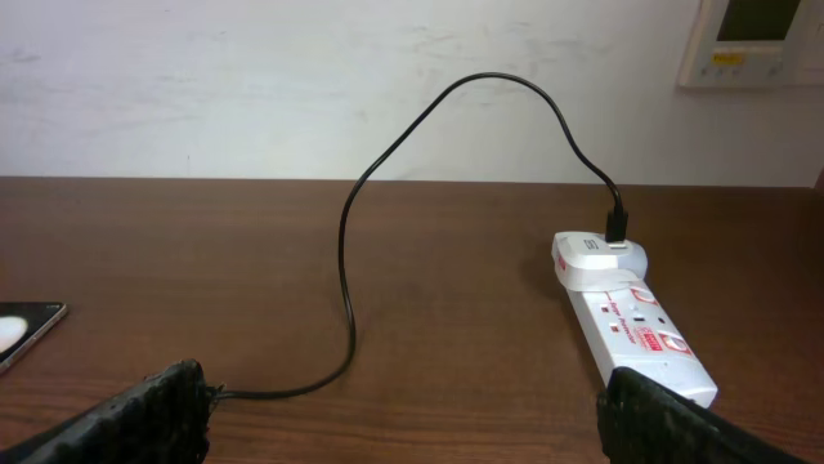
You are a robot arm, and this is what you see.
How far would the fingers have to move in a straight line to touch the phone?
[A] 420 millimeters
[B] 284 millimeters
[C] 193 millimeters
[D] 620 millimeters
A
